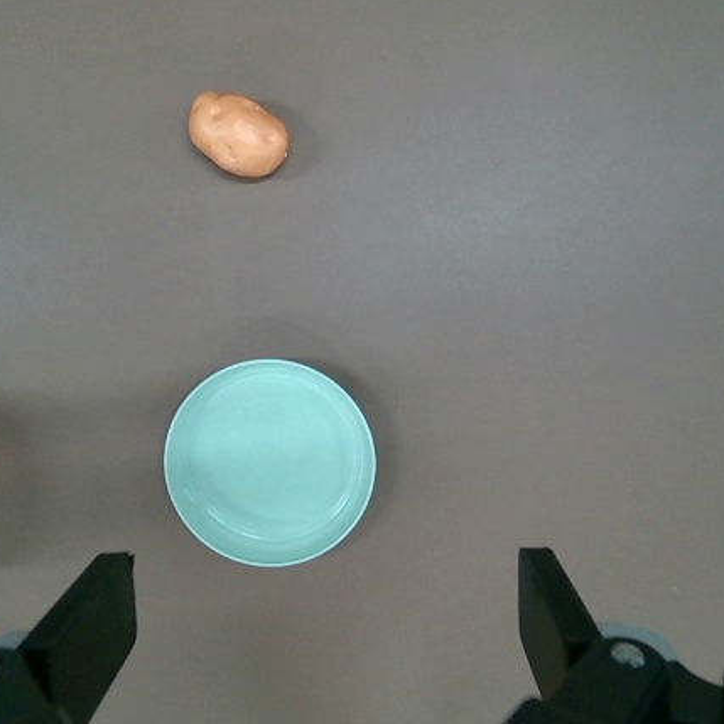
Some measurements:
What distance is the pale green plate at (270, 461) from the camera at? Roughly is fine. 628 mm
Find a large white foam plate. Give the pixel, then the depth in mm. I can't tell, because I don't see any large white foam plate.
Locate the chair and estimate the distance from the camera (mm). No chair in view, so I can't say.
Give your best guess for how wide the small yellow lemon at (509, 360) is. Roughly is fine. I can't see the small yellow lemon here.
